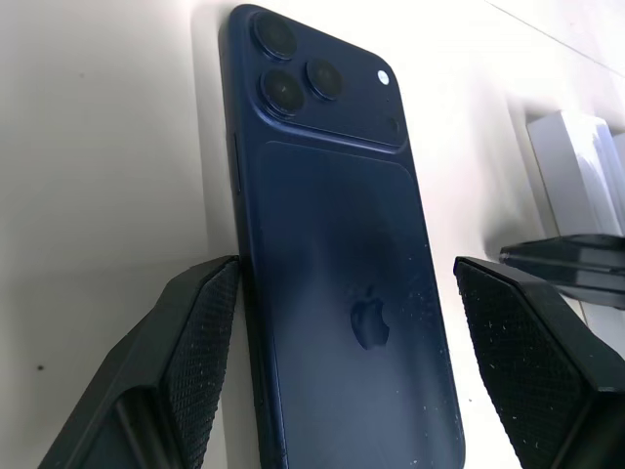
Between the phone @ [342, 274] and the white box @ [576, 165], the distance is 0.20 m.
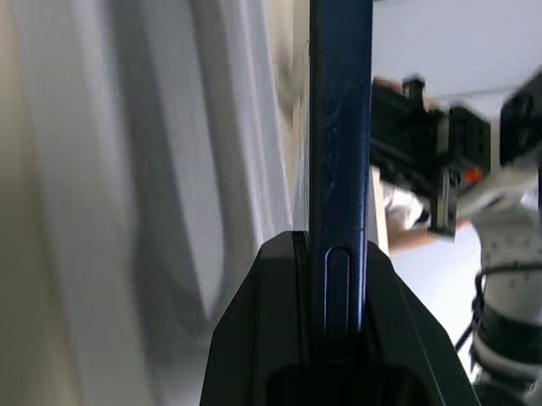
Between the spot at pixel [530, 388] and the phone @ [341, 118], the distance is 0.33 m.
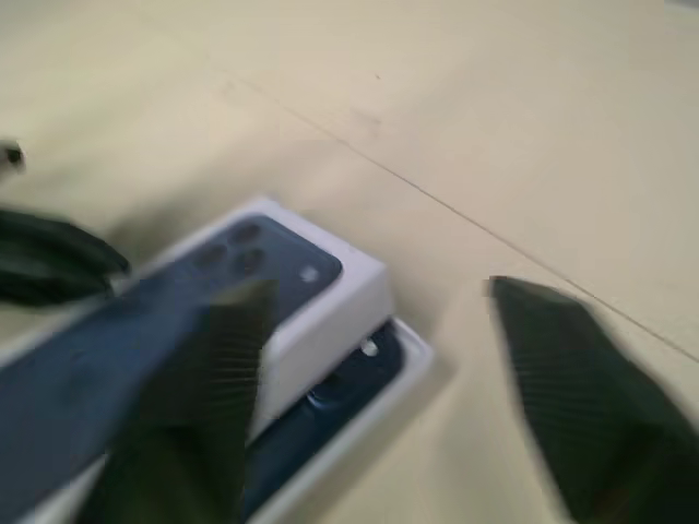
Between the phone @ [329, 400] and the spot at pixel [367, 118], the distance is 0.22 m.
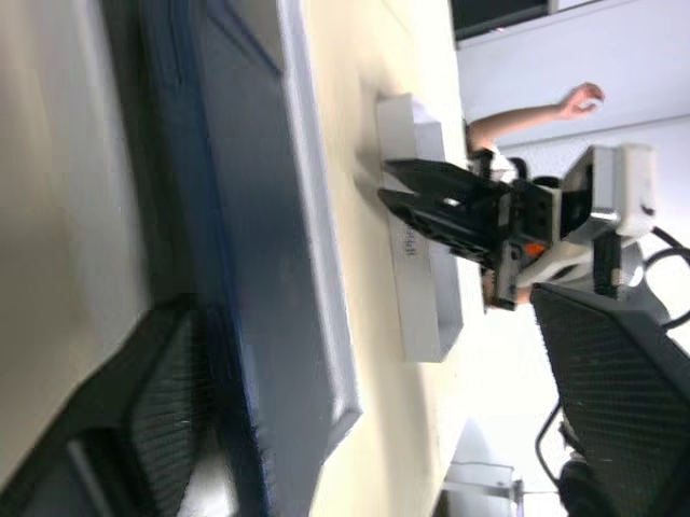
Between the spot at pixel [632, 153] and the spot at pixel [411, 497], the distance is 0.26 m.
